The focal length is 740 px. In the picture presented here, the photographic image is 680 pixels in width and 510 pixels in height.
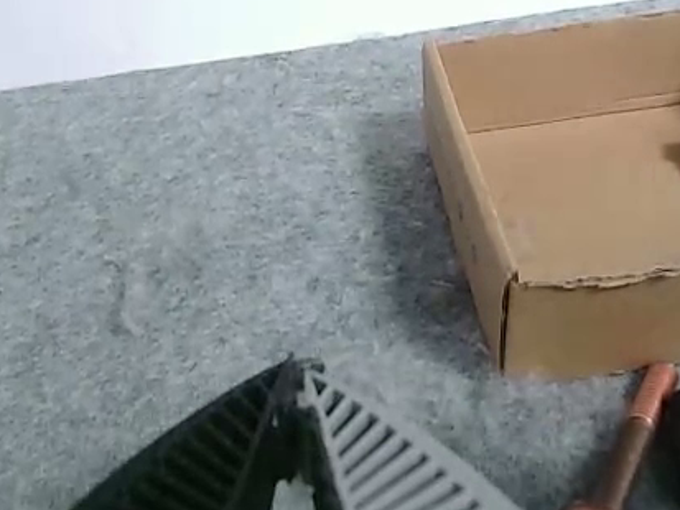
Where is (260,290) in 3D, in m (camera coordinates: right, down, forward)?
(-0.031, 0.014, 0.294)

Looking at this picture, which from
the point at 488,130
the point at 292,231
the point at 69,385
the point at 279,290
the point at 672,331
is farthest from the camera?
the point at 488,130

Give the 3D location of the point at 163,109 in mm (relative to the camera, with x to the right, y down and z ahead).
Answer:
(-99, -81, 415)

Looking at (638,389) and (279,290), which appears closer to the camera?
(638,389)

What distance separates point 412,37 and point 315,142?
11.9 cm

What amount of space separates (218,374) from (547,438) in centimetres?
11.3

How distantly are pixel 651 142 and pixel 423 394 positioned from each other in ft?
0.559

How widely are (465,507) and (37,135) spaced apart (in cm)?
37.8

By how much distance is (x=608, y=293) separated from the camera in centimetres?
21.6

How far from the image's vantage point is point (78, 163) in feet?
1.255

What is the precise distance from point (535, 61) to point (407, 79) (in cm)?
9.1

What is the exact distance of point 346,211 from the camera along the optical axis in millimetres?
326

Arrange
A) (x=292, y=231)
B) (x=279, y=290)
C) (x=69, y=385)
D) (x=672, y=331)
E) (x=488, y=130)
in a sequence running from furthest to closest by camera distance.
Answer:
(x=488, y=130), (x=292, y=231), (x=279, y=290), (x=69, y=385), (x=672, y=331)

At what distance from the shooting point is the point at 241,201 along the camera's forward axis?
34.1cm

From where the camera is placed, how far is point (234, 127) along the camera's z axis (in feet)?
1.283

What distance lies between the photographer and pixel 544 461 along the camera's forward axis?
22.4 centimetres

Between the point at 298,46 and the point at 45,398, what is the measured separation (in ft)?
0.895

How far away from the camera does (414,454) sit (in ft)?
0.345

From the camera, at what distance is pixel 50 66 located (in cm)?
45.3

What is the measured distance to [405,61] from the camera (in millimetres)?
423

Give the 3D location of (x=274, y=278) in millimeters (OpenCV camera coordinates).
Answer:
(-27, 10, 299)

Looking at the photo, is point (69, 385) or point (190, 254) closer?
point (69, 385)

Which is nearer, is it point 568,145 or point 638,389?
point 638,389
